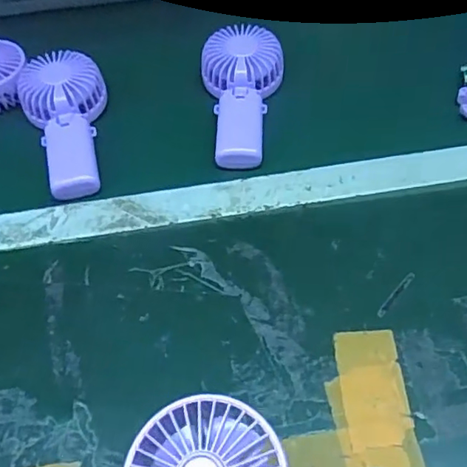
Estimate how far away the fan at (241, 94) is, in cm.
55.5
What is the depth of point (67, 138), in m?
0.53
